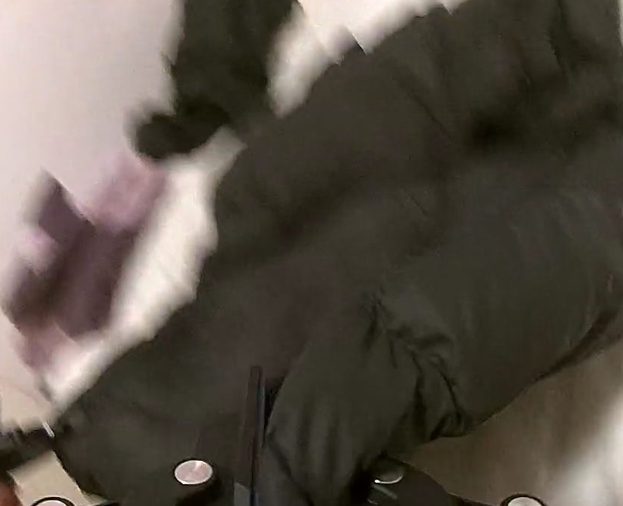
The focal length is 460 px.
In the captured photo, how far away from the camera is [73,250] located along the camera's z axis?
2.158 ft

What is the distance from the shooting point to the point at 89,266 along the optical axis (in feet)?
2.177

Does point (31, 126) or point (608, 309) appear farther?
point (31, 126)

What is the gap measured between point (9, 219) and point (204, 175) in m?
0.550

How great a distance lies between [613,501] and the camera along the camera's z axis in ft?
0.486

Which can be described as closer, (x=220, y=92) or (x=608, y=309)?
(x=608, y=309)

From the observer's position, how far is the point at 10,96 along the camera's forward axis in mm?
957

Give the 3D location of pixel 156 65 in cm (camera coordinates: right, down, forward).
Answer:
(-43.4, -54.3, 120.4)

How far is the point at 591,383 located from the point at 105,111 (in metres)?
1.222

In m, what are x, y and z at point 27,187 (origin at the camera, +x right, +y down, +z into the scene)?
(-0.685, -0.163, 0.971)

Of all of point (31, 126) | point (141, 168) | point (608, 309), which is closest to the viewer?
point (608, 309)

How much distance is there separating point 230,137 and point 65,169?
505 millimetres

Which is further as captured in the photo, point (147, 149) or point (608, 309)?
point (147, 149)

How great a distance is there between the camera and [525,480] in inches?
7.44

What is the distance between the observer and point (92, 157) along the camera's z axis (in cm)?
107.4

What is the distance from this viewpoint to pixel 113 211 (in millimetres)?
694

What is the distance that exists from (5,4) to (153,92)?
20.86 inches

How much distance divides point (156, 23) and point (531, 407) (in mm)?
1385

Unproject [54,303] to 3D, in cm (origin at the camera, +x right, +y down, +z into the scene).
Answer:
(-41.0, 8.0, 66.1)

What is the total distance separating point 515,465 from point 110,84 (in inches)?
49.54

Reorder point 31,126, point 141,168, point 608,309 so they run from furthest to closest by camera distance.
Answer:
point 31,126 → point 141,168 → point 608,309

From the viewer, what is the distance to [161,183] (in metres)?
0.739

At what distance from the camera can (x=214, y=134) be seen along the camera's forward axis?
2.685ft
